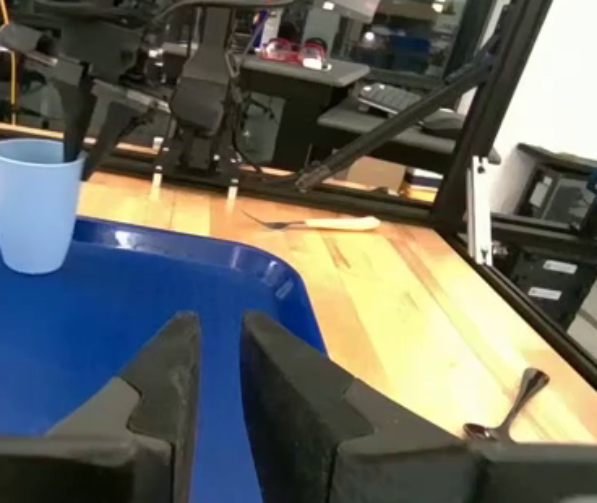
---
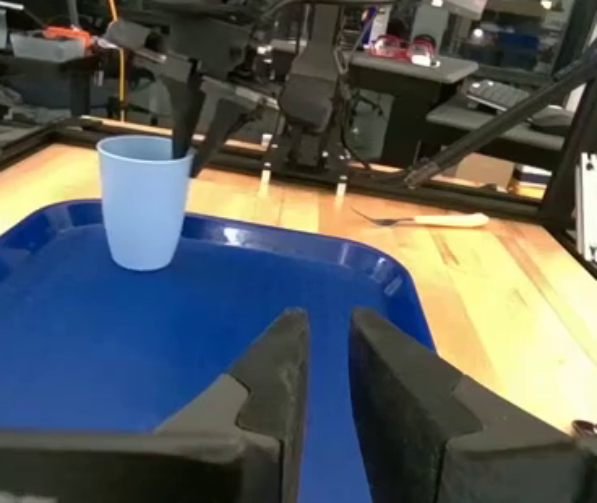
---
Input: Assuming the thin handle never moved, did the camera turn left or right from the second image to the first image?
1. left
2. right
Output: 2.
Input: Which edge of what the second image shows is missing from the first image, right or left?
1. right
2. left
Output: 2.
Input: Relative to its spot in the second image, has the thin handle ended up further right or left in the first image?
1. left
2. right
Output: 1.
